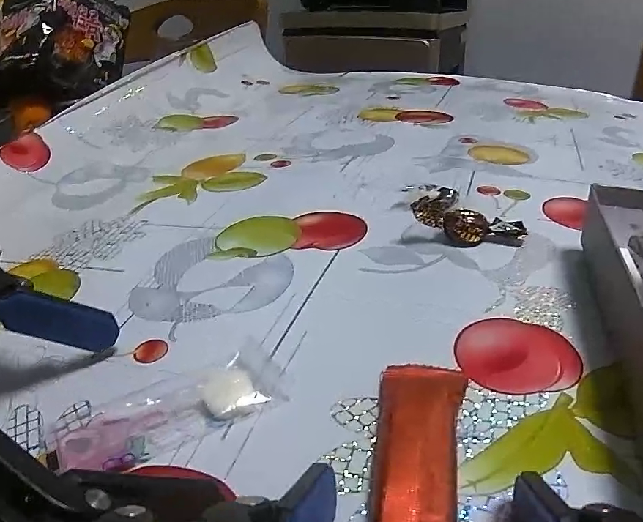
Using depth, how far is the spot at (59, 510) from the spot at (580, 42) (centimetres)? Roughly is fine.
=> Approx. 160 cm
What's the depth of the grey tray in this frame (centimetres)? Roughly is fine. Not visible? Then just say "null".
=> Approx. 18 cm
